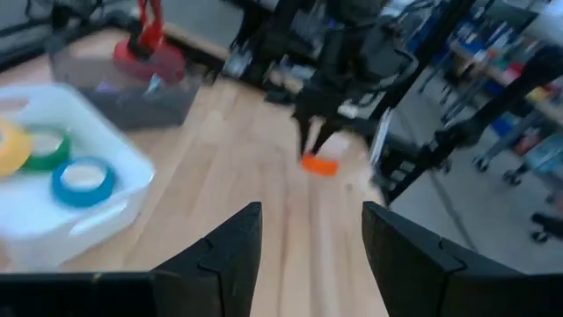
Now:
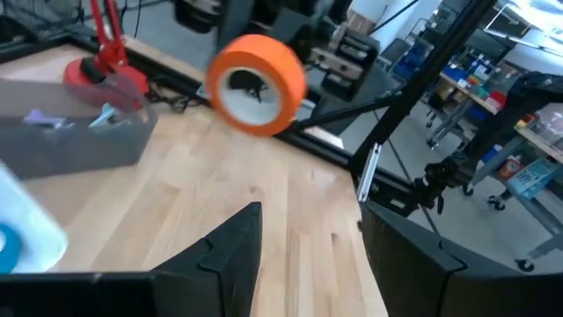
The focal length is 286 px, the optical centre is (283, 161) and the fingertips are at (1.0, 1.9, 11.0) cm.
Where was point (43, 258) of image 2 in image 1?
[133, 187]
